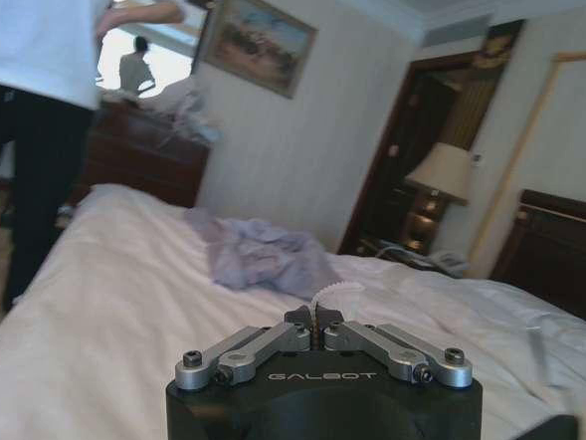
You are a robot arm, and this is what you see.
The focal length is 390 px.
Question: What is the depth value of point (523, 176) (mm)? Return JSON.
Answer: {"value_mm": 2293}

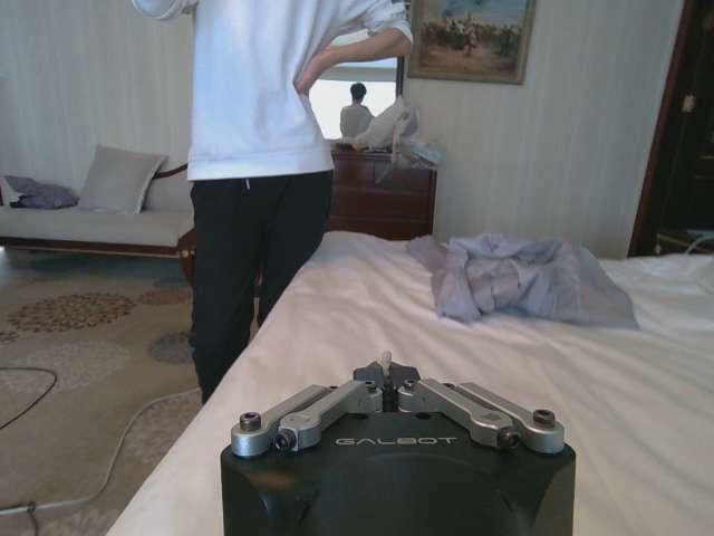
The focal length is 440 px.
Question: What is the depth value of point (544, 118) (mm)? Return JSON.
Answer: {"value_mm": 3085}

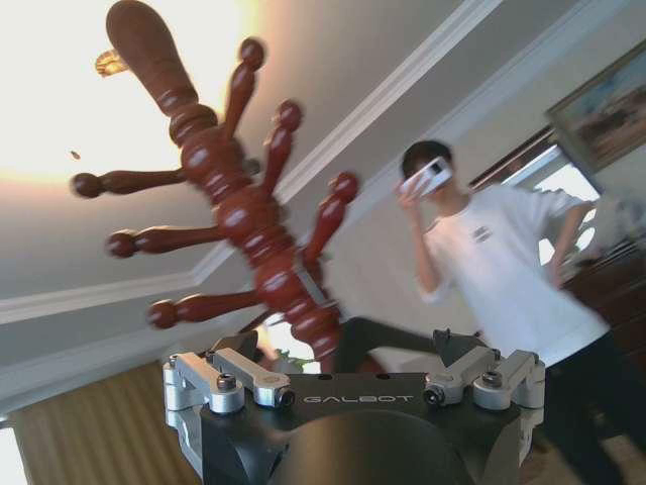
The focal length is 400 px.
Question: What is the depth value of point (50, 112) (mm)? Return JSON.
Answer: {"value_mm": 1554}

